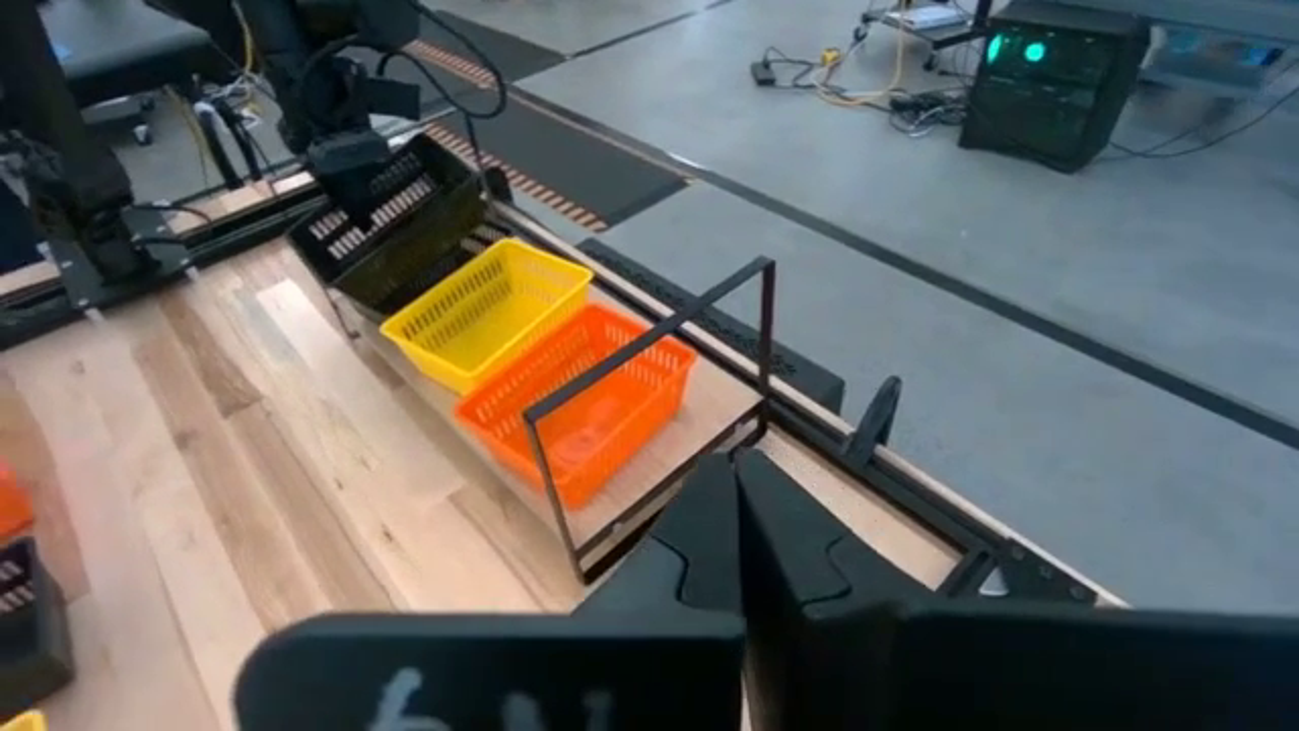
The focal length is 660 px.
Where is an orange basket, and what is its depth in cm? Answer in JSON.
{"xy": [589, 463], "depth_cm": 45.4}
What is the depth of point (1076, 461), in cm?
154.7
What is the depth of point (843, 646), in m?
0.057
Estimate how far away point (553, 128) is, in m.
3.111
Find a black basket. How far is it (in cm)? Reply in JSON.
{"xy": [376, 264], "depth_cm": 60.2}
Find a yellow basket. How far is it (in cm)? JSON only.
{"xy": [512, 295], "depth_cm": 62.8}
